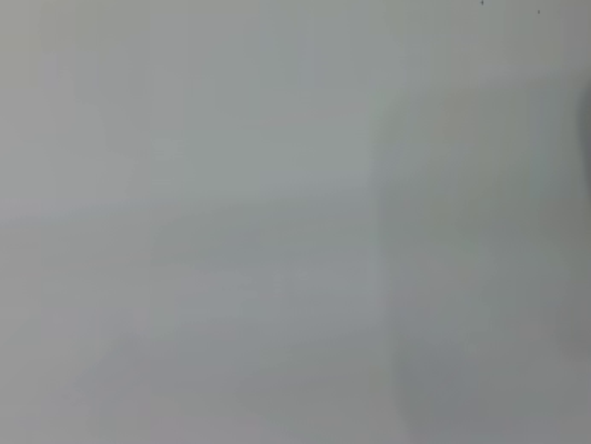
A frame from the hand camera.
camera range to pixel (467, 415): 0.419 m
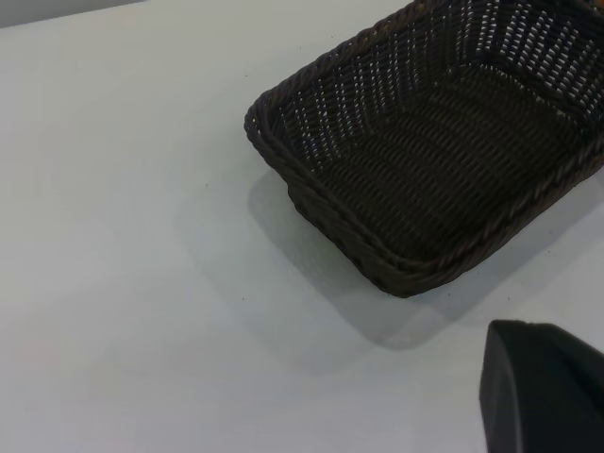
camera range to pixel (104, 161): 0.541 m
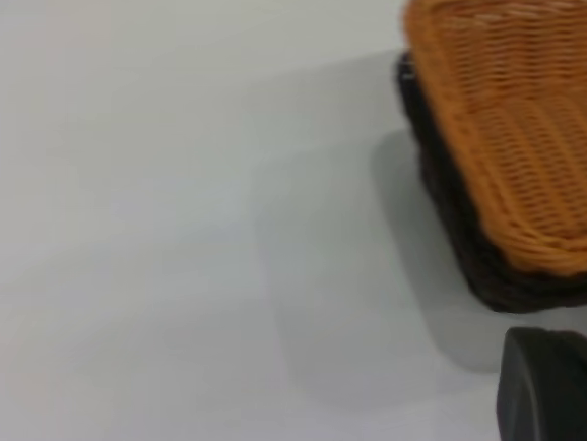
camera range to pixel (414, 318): 0.424 m
